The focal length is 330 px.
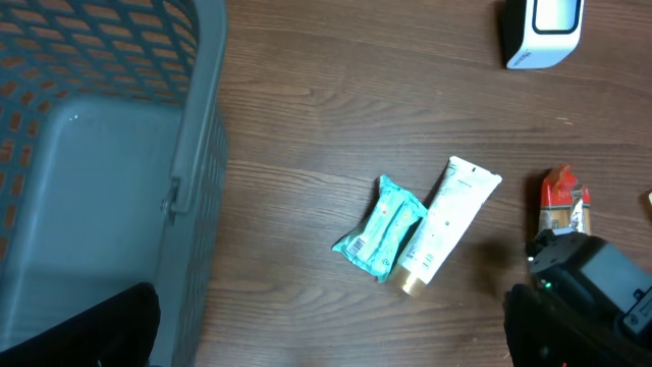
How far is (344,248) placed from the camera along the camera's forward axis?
0.453m

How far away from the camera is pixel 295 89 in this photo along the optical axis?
0.491 meters

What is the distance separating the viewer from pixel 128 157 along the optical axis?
44.9 cm

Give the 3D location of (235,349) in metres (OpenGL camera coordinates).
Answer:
(-0.122, -0.218, -0.436)

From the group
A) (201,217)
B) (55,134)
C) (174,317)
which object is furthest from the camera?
(55,134)

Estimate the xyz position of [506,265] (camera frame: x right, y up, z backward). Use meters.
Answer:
(0.265, -0.120, -0.487)

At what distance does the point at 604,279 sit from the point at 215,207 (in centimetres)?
38.4

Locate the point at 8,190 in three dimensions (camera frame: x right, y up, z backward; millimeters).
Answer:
(-380, -7, -390)

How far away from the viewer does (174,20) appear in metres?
0.262

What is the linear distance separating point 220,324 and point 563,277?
1.290 feet

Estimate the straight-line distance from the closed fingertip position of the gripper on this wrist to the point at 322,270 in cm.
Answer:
37.5

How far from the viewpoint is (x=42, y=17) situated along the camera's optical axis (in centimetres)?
28.0

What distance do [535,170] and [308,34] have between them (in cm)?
41.0

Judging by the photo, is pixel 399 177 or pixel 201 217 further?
pixel 399 177

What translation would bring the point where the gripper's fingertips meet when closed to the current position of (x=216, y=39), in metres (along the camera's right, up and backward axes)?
(-0.067, 0.123, -0.107)

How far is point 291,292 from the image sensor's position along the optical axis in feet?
1.485

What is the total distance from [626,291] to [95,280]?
0.560 m

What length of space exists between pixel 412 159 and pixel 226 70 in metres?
0.303

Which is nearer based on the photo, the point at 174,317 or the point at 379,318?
the point at 174,317

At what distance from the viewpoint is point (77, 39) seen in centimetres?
30.4

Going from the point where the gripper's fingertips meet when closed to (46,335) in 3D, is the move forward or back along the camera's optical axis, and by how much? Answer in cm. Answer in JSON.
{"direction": "back", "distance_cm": 3.1}

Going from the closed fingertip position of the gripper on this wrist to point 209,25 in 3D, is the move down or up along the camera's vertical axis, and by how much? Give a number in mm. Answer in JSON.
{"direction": "up", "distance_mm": 131}

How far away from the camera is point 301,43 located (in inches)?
19.73

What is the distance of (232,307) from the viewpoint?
1.453 ft

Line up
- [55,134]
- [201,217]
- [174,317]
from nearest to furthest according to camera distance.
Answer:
[174,317] → [201,217] → [55,134]

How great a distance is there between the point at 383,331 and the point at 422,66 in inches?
15.71

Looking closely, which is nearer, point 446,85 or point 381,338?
point 381,338
